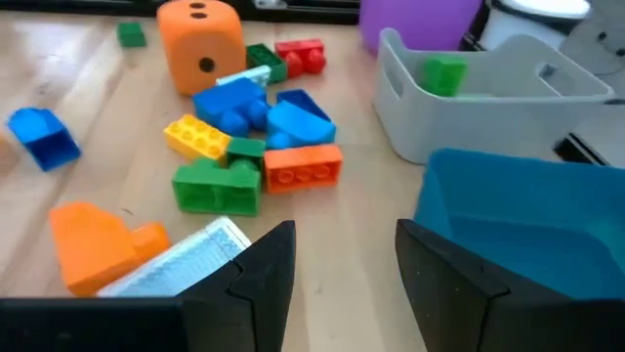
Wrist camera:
For the log: distance between the surface at 562,179 and the surface at 469,281? Use millimeters. Answer: Roughly 238 mm.
what is distance of the surface at 235,53 to the camera
Use millimeters. Answer: Roughly 335 mm.
Find the distance between the surface at 469,281 and the camera. Use millimeters. Answer: Roughly 64 mm.
At what distance from the camera does the surface at 19,196 appear? Use millimeters. Answer: Roughly 249 mm.
Tell me how far into the scene the surface at 38,222 sits, measured from the camera. Use millimeters. Answer: Roughly 235 mm.
Work out how far the surface at 227,161 is from the camera's viewpoint. Use millimeters. Answer: Roughly 277 mm.
Camera distance of the surface at 562,179? Use millimeters. Answer: Roughly 240 mm.
